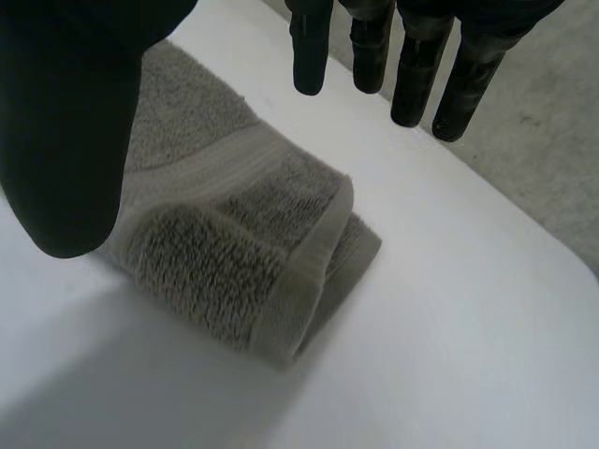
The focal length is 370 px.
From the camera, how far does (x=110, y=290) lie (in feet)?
0.50

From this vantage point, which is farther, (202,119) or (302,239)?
(202,119)

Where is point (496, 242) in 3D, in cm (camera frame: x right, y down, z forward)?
(23.5, 2.5, 43.1)

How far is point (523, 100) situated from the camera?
1.810 feet

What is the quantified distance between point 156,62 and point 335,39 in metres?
0.47

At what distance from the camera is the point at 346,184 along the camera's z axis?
30.2 cm

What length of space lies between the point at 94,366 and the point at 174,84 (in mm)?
205

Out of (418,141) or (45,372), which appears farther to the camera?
(418,141)

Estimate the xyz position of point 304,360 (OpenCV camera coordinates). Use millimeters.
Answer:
(4, 68, 179)

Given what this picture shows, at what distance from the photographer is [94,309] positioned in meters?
0.14

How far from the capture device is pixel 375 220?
310mm

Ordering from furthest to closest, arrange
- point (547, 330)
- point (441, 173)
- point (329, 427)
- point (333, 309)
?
point (441, 173) > point (547, 330) > point (333, 309) > point (329, 427)

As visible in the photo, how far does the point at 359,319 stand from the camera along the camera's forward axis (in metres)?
0.22

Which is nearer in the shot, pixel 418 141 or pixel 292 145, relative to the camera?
pixel 292 145

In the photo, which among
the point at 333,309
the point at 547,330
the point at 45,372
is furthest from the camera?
the point at 547,330

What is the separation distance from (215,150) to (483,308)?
249 mm

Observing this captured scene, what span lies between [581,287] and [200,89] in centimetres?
53.4

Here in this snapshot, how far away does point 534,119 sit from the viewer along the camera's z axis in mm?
553

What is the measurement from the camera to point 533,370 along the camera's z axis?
28.3 centimetres

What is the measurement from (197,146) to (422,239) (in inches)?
8.34

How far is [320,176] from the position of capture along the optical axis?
291 millimetres

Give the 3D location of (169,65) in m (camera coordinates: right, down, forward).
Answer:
(-0.098, -0.120, 0.284)

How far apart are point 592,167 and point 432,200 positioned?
12.32 inches
